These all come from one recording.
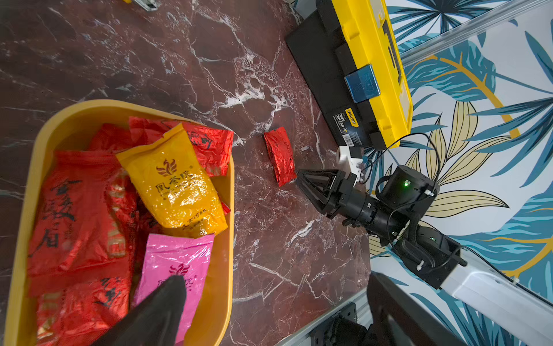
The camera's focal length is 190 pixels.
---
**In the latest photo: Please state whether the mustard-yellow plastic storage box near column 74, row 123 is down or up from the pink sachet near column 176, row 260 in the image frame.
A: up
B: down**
A

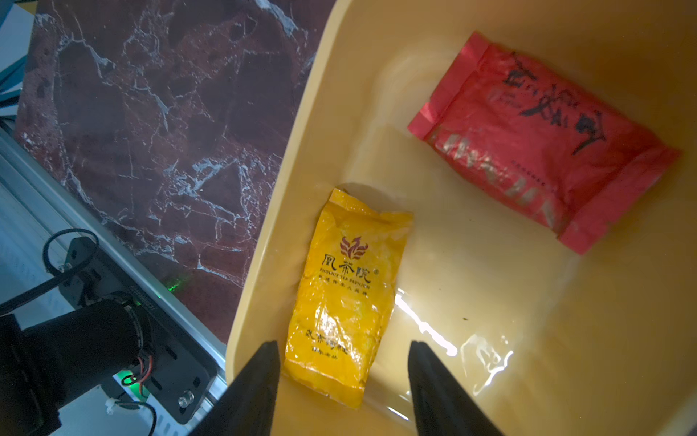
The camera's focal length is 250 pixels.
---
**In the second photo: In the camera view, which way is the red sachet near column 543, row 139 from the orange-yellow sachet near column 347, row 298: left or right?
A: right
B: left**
A

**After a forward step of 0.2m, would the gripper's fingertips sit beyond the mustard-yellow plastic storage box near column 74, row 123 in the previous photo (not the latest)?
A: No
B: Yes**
B

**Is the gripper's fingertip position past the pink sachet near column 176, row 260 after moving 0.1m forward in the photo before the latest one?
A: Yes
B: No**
A

